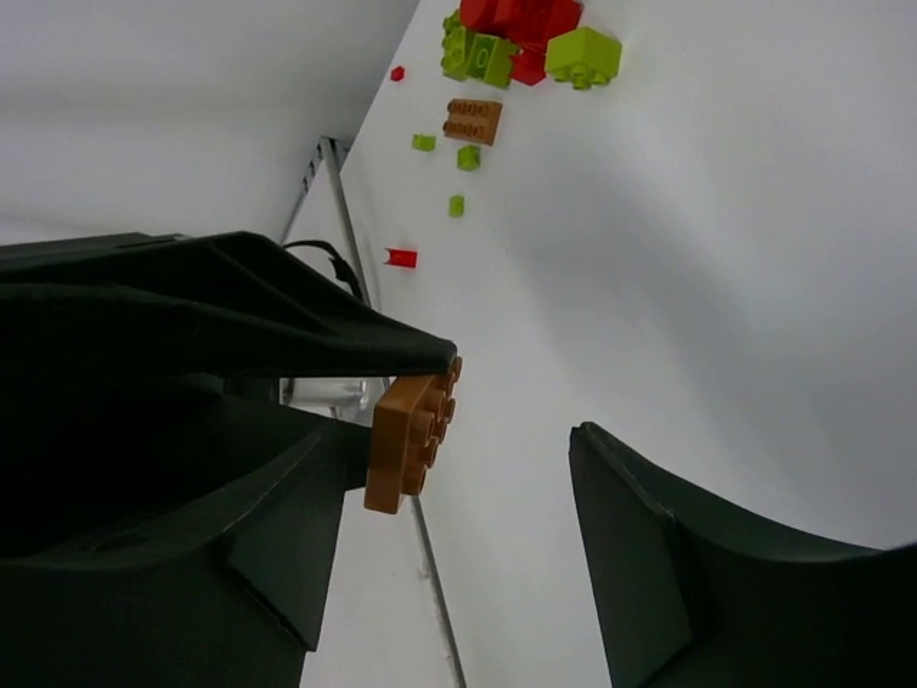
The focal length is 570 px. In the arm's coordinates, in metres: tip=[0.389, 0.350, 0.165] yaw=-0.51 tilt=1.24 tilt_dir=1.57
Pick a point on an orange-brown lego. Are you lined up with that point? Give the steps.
Orange-brown lego: at (416, 412)
Spot straight below the gripper: (458, 432)
Offset right in the image ≈ -0.005 m
Offset up in the image ≈ 0.005 m
Image right, in the arm's axes = (cos(yaw), sin(yaw)) = (cos(-0.51), sin(-0.51)) = (0.873, -0.488)
Image up, in the arm's axes = (-sin(yaw), cos(yaw)) = (0.488, 0.873)
Move = offset right × image right + offset up × image up = -0.005 × (0.873, -0.488) + 0.005 × (0.488, 0.873) = (-0.002, 0.007) m
Goal = tip + move = (0.389, 0.350) + (-0.002, 0.007) = (0.387, 0.357) m
Length of the move = √((-0.002)² + 0.007²) = 0.007 m
Lined up (within 0.02 m)? 0.007 < 0.02, so yes
